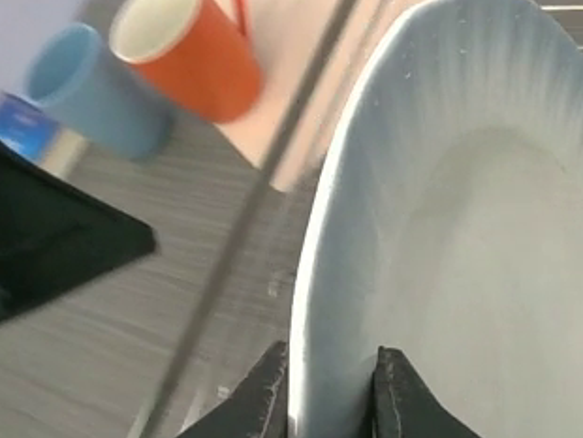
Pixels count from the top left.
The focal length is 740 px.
In the actual world, the point at (301, 397) is how far from the point at (501, 83)?

11 centimetres.

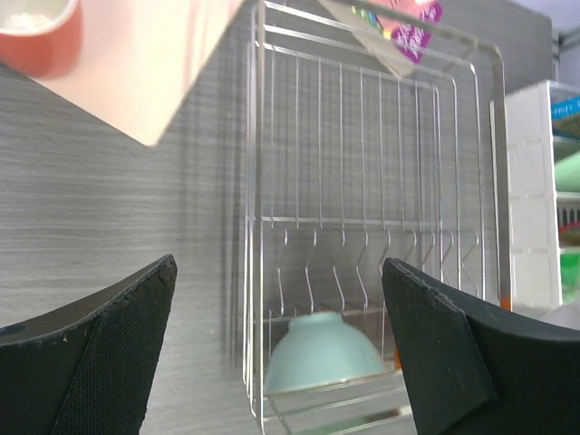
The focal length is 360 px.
In the actual world, the point at (280, 215) is how far from the point at (177, 307)?

15 centimetres.

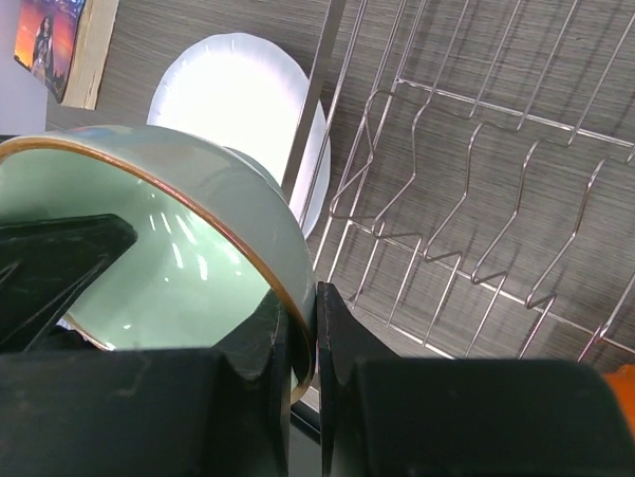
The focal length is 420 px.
In the actual world, the point at (370, 280) is how far from the point at (161, 322)?

21 centimetres.

